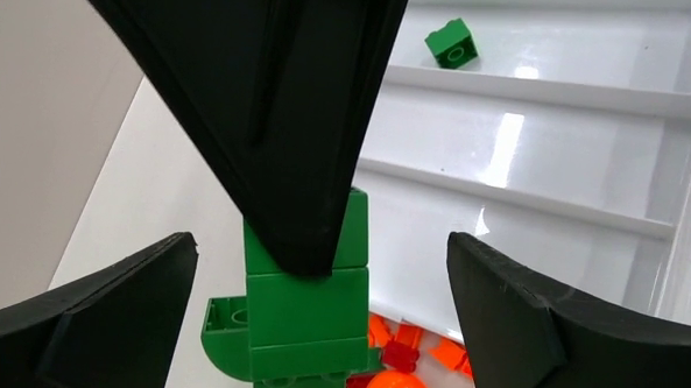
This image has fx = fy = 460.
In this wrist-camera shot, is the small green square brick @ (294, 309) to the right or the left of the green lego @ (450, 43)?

left

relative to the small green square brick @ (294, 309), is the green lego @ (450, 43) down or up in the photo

up

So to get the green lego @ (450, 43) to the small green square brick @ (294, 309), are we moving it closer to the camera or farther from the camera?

closer

